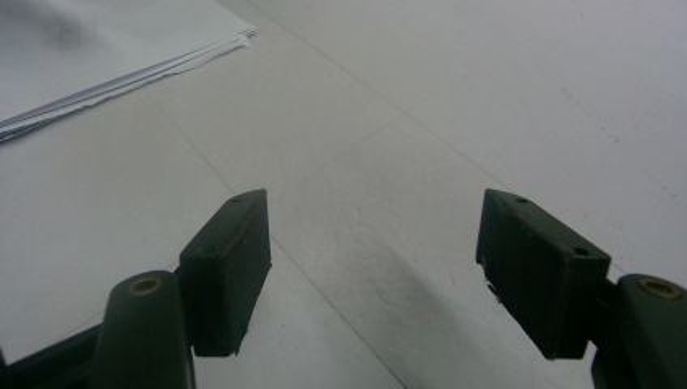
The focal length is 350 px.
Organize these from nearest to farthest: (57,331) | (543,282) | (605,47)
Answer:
(543,282)
(57,331)
(605,47)

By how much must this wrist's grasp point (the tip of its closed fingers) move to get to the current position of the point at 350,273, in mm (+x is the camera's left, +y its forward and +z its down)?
(6, 16, 22)

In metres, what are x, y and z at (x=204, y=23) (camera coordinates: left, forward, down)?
(0.082, 0.209, -0.102)

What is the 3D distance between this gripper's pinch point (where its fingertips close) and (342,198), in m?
0.036

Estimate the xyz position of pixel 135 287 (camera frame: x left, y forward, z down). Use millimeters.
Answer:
(38, 64, 17)

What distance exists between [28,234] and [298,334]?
0.107 m

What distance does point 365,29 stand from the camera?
22.1 centimetres

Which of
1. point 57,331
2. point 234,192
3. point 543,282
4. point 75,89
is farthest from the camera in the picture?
point 75,89

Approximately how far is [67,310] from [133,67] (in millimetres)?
124

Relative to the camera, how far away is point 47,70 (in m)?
0.174

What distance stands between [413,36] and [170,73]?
0.144 m

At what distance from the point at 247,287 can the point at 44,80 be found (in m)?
0.172

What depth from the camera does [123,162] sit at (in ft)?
0.492

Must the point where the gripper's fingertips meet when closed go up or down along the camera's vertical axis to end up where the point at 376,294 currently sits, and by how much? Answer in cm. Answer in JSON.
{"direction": "down", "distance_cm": 2.9}

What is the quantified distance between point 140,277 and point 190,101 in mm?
129

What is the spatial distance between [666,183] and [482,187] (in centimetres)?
9.0

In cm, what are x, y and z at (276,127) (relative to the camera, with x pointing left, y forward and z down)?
(3.2, 16.8, -3.2)

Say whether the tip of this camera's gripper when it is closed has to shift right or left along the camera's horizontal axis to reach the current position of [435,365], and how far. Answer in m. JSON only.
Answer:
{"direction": "right", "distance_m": 0.021}

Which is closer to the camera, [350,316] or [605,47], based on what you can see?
[350,316]

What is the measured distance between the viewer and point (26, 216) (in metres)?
0.133

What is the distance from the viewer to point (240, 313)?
0.074 m

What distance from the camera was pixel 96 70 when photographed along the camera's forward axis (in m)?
0.177

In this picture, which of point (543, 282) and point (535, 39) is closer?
point (543, 282)

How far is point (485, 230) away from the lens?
9.6 centimetres

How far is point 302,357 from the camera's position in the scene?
11.1cm

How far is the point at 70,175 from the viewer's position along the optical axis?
0.144 metres

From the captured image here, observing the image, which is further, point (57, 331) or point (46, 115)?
point (46, 115)
